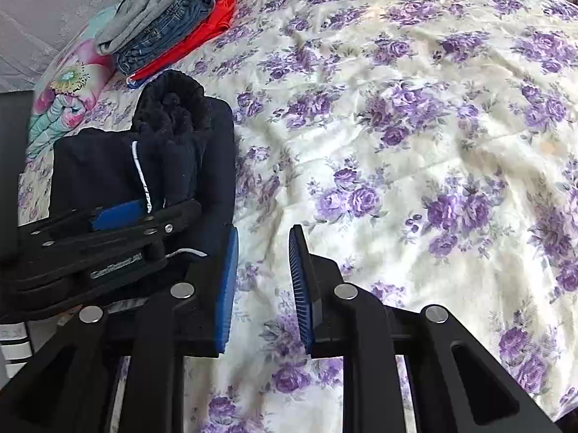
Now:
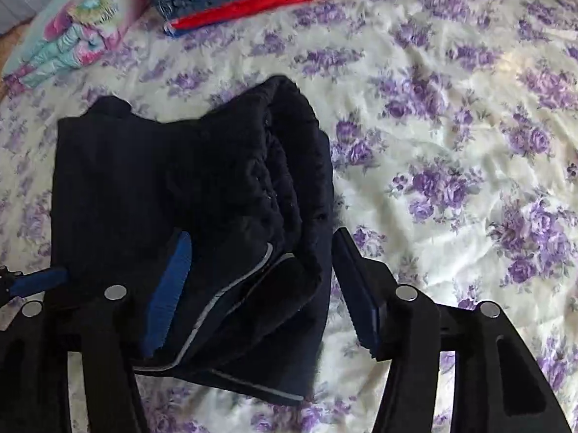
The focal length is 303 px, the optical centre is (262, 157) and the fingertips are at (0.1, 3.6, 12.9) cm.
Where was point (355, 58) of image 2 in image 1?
[251, 54]
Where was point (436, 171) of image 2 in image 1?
[305, 97]
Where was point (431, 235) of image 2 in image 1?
[300, 133]
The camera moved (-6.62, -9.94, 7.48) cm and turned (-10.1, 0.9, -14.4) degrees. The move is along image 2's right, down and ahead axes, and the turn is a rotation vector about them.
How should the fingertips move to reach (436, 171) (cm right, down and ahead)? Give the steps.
Same point in image 1: (305, 97)
Lens distortion: large, but it has little effect on this depth
Corrected for the turn = (305, 97) rotated by (10.1, -0.9, 14.4) degrees = (323, 53)
Disparity in y = 53 - 171 = -118 px
Pixels from centre = 53 - 157 = -104 px
Depth = (focal length * move down - pixels from centre * move ahead) / disparity = (303 * (-9.94) - (-104) * 7.48) / (-118) = (-3011.82 - (-777.92)) / (-118) = -2233.9 / (-118) = 18.9 cm
Right of the camera ~ 12.3 cm
Down from the camera ~ 1.0 cm
From the fingertips = (right, down, depth) - fingertips = (12.3, 1.0, 18.9) - (0.1, 3.6, 12.9) = (12.2, -2.6, 6.0) cm
Would closing now pinch that exact spot? no
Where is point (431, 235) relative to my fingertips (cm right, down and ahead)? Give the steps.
Same point in image 1: (300, 133)
Lens distortion: too large to triangulate
Estimated depth ~ 16.3 cm
Right of the camera ~ 10.5 cm
Down from the camera ~ 4.9 cm
From the fingertips = (right, down, depth) - fingertips = (10.5, 4.9, 16.3) - (0.1, 3.6, 12.9) = (10.4, 1.3, 3.4) cm
Would closing now pinch that exact spot? no
